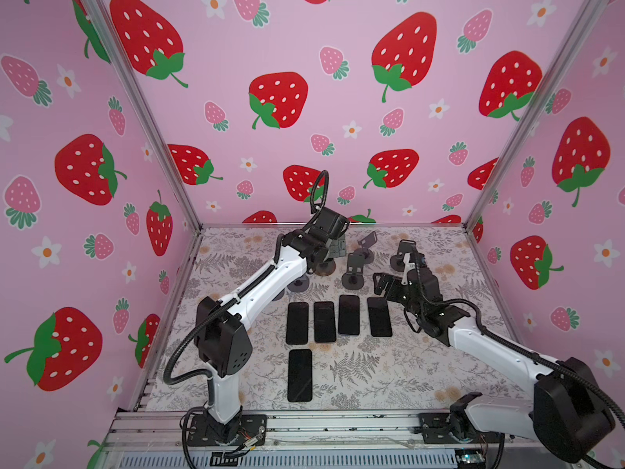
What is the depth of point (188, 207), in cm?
116.8
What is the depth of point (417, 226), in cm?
123.5
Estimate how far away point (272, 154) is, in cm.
102.3
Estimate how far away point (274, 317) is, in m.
0.969
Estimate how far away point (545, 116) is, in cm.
86.8
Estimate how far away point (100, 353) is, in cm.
72.3
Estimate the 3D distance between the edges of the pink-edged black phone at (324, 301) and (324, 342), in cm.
13.8
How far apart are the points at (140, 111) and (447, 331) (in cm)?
102.9
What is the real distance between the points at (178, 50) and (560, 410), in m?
1.127
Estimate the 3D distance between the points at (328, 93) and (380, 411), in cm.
93.0
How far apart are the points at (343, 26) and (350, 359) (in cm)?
92.4
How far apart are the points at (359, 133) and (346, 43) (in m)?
0.259
